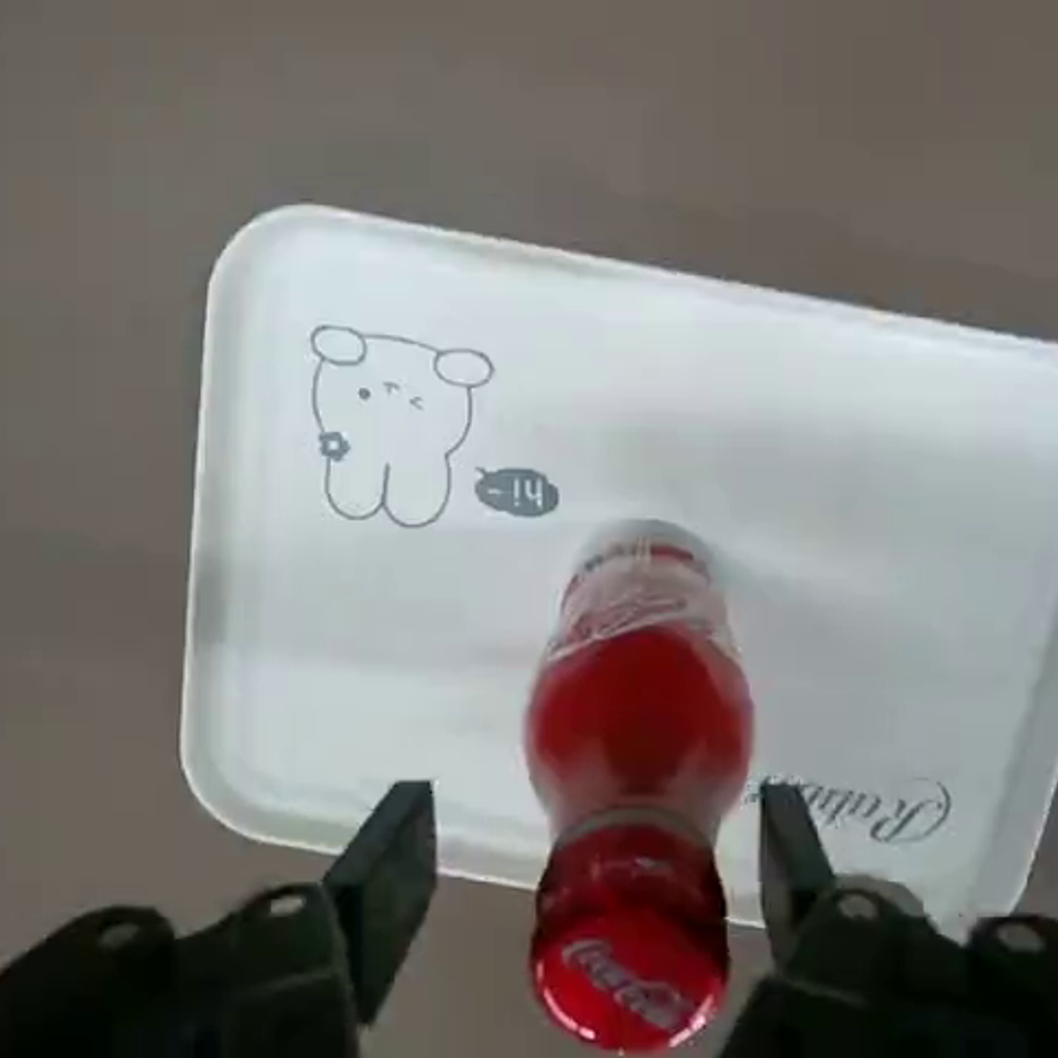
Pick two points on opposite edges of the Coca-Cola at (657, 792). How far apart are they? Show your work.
Physical size ≈ 4.0 cm
Opposite edges: (536, 792), (739, 792)
Apparent size = 739 - 536 = 203 px
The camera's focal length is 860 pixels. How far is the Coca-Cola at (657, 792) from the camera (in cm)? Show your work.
Depth = focal length * physical size / apparent size = 860 * 4.0 / 203 = 16.9 cm
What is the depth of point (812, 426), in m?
0.282
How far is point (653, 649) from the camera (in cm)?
18.1
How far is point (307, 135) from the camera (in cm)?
26.6
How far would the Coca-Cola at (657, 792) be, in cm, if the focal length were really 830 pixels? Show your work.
Depth = focal length * physical size / apparent size = 830 * 4.0 / 203 = 16.4 cm
